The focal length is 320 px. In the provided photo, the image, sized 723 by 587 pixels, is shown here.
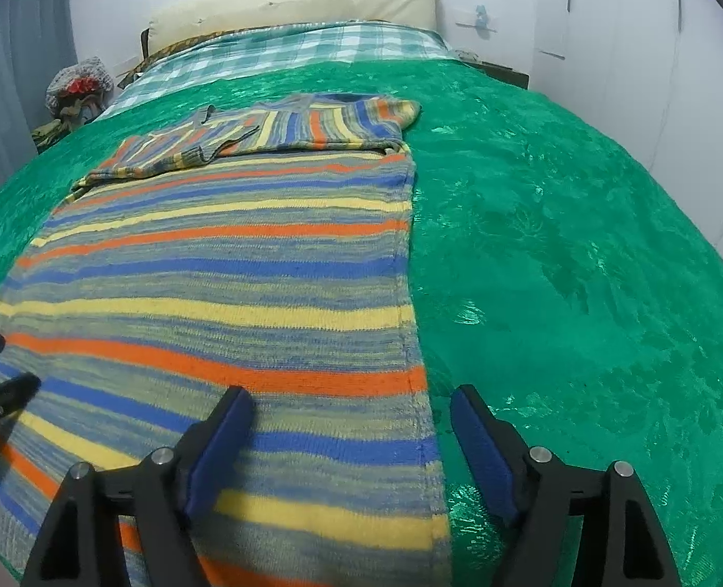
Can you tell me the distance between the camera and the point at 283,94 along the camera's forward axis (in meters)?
0.44

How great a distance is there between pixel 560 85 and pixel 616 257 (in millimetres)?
1745

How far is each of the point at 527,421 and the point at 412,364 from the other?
0.05m

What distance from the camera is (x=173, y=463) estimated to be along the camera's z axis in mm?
60

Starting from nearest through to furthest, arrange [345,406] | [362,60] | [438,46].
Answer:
[345,406] → [362,60] → [438,46]

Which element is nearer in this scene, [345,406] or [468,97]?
[345,406]

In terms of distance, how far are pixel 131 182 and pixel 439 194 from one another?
27.8cm

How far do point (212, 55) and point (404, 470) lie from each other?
1.69 m

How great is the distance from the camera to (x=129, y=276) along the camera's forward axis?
14.2cm

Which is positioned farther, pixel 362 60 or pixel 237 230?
pixel 362 60

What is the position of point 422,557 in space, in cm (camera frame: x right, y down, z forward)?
(1.8, 7.3, 6.4)

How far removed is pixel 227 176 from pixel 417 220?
147 millimetres

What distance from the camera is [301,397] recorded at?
3.93 inches

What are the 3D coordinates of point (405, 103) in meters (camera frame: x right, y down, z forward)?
(0.052, -0.215, 0.310)

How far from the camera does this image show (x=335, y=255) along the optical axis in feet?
0.48

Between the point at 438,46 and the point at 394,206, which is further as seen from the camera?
the point at 438,46

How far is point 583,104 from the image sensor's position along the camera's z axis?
1.02m

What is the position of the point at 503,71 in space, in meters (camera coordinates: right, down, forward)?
(0.726, -1.120, 1.188)

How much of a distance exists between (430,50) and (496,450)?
1.40 meters

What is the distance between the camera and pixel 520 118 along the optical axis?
0.986 feet

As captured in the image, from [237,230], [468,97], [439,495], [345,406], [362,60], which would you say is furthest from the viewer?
[362,60]

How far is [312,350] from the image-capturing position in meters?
0.11

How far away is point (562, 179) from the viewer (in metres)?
0.21
